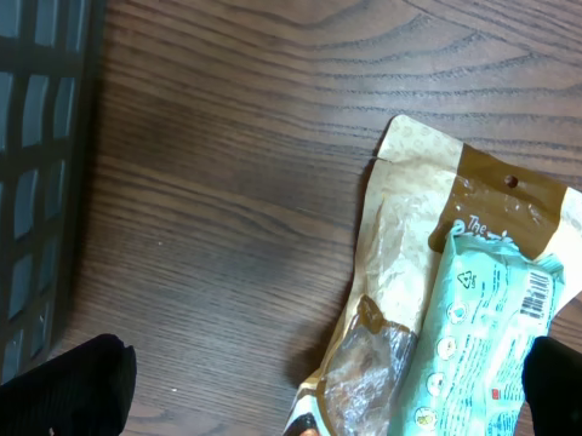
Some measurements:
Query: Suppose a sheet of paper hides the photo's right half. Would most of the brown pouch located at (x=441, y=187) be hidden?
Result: yes
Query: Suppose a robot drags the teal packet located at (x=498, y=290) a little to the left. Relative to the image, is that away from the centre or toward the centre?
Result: toward the centre
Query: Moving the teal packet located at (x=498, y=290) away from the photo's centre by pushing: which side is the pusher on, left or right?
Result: left
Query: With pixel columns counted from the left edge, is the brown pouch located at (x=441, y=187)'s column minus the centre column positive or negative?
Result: positive
